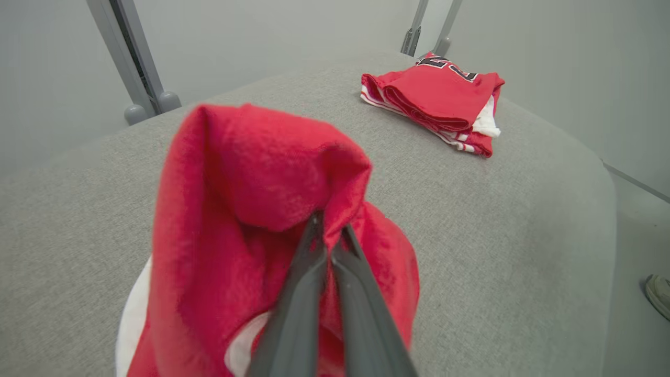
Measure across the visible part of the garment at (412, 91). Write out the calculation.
Actual size ≈ 17.6 cm
Endpoints: (362, 76), (492, 116)
Size in pixels = sqrt((492 - 362)^2 + (116 - 76)^2) = 136 px
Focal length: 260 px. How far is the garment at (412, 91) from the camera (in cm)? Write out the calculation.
Distance from the camera = focal length * actual size / size in pixels = 260 * 17.6 / 136 = 33.6 cm
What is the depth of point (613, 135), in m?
0.724
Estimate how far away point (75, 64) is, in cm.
38.5
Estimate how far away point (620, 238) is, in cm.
28.5
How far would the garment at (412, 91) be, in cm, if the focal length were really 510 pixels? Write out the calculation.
Distance from the camera = focal length * actual size / size in pixels = 510 * 17.6 / 136 = 66.0 cm
